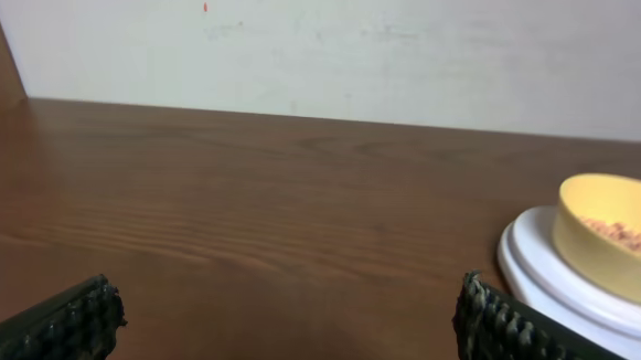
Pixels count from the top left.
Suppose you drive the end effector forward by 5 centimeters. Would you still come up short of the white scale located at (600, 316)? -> Yes
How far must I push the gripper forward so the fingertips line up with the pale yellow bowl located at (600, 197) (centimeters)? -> About 20.2 centimeters along the axis.
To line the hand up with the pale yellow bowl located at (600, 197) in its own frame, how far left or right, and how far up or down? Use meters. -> The alignment correction needed for the pale yellow bowl located at (600, 197) in gripper coordinates is 0.273 meters right and 0.083 meters down.
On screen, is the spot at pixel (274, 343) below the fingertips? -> Yes.
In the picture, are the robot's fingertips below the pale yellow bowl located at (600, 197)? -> Yes.
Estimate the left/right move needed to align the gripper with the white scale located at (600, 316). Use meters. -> Something like 0.217 meters right.
